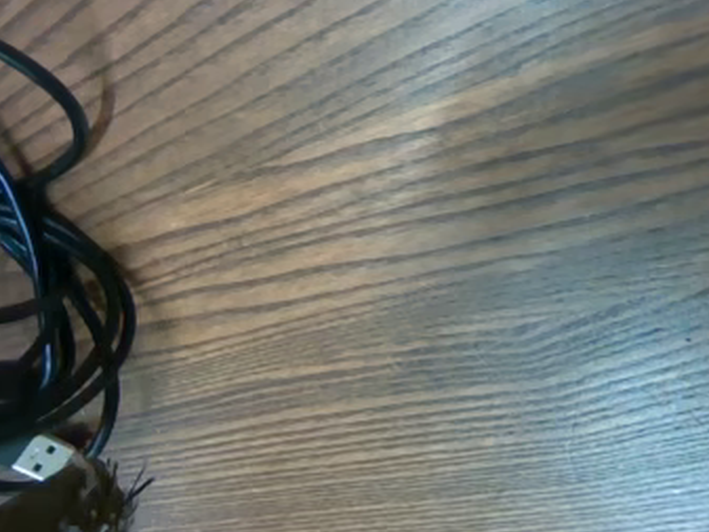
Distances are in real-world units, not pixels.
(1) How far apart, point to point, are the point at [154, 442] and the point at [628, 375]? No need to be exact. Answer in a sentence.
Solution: It comes to 0.19 meters.
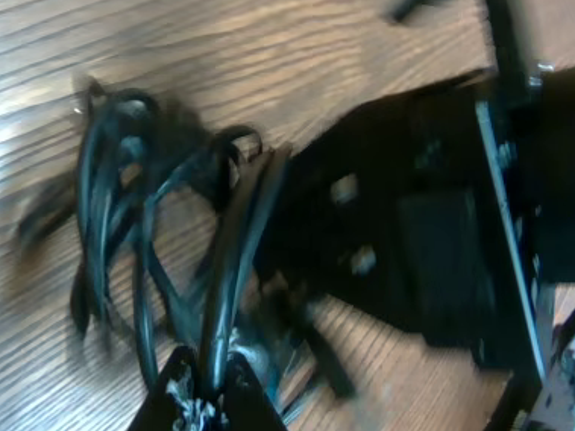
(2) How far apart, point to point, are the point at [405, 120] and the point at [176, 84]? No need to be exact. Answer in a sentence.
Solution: It comes to 0.16 meters.
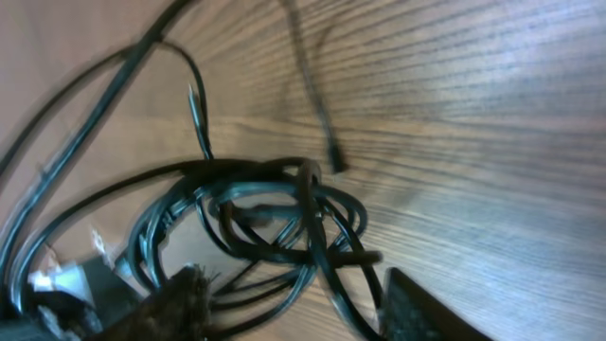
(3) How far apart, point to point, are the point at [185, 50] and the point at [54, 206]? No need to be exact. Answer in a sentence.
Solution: It comes to 0.78 meters.
